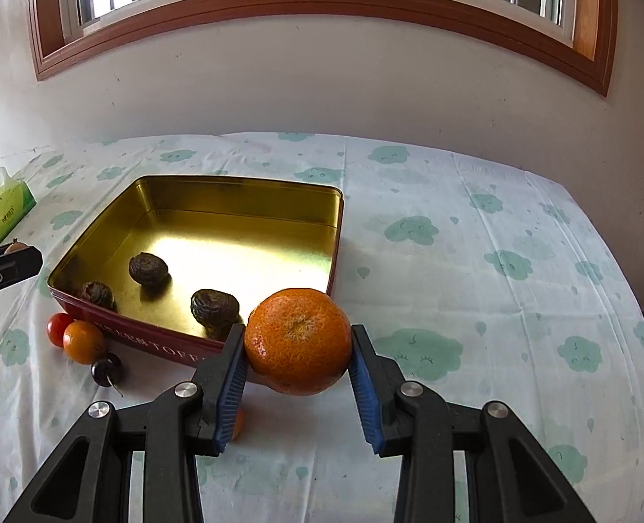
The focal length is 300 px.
How far apart, point to point, are the tomato at column 57, row 328 and the large mandarin at column 297, row 340? (Unit: millimetres) Roughly is fine.
Answer: Estimated: 229 mm.
Pick the farther one: pixel column 425, row 402 or the tomato at column 57, row 328.
Answer: The more distant is the tomato at column 57, row 328.
What is the distance between the camera and the dark cherry at column 106, row 369? (Unit: millimetres) Roughly is fine.
Answer: That's 164 mm.
Is pixel column 482, row 264 less than 640 mm away from where the picture was taken?
Answer: yes
What's the length of the vector from pixel column 216, row 59 to the dark cherry at column 106, row 369? (Unit: millimetres) Roughly is fine.
Answer: Straight line: 602 mm.
Say the depth of pixel column 520, row 135. (Unit: millimetres) Roughly is fine.
Answer: The depth is 514 mm.
I'm checking: the large mandarin at column 297, row 340 further than 200 mm from the camera?
Answer: no
Is pixel column 186, row 28 further away from the camera than pixel column 57, row 388?
Answer: yes
